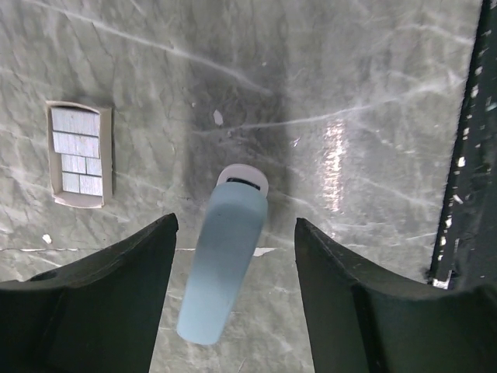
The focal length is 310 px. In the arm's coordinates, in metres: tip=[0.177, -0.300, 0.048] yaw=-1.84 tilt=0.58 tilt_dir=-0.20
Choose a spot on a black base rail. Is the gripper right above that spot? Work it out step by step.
Black base rail: pixel (470, 155)
Where the gripper would land: (235, 224)
Gap right in the image ≈ 0.130 m
Gap up in the image ≈ 0.029 m
Image right, in the arm's axes = (cos(yaw), sin(yaw)) = (cos(-1.84), sin(-1.84)) = (-0.266, -0.964)
Image up, in the arm's axes = (-sin(yaw), cos(yaw)) = (0.964, -0.266)
Move = gap right × image right + gap up × image up = 0.130 × (-0.266, -0.964) + 0.029 × (0.964, -0.266) = (-0.007, -0.133) m
Goal = tip + move = (0.177, -0.300) + (-0.007, -0.133) = (0.170, -0.433) m
Distance to move = √((-0.007)² + (-0.133)²) = 0.133 m
Lined up (within 0.02 m)? 0.133 ≥ 0.02, so no
